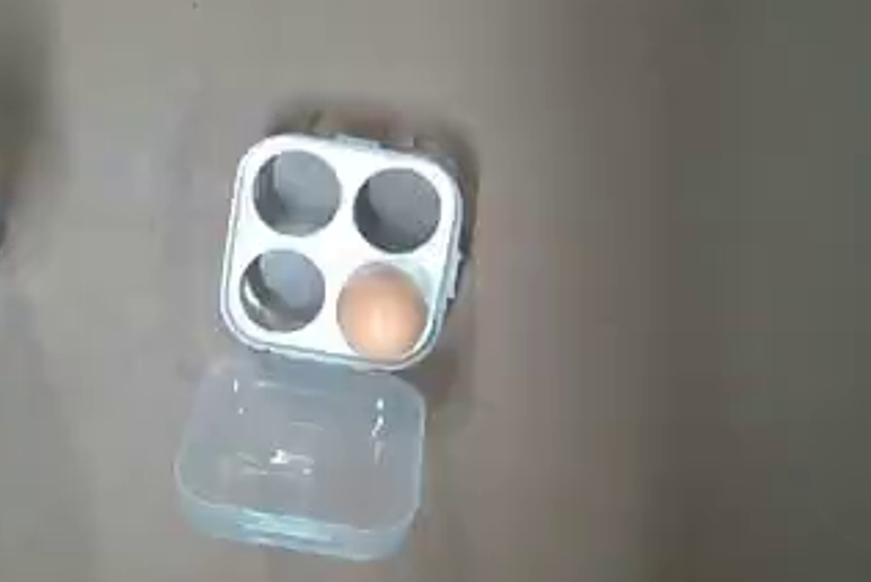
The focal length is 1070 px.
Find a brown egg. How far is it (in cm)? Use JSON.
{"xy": [384, 315], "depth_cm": 47.9}
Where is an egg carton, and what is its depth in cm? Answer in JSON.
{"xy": [329, 208], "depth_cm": 50.7}
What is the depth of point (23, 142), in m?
0.523
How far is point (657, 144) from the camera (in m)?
0.504
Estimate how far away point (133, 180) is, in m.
0.525
